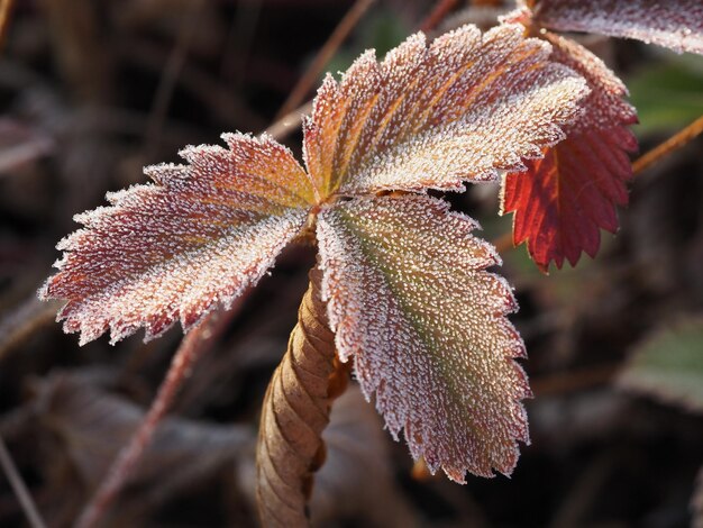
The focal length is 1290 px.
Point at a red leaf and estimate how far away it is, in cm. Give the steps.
Location: (180, 240)
Edges: (58, 315), (301, 169)
Size in pixels = sqrt((301 - 58)^2 + (315 - 169)^2) = 283 px
Real size: about 3.4 cm
Depth = focal length * real size / size in pixels = 1290 * 3.4 / 283 = 15.5 cm
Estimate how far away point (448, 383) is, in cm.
14.9
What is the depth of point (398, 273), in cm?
15.3
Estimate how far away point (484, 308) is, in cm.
14.9
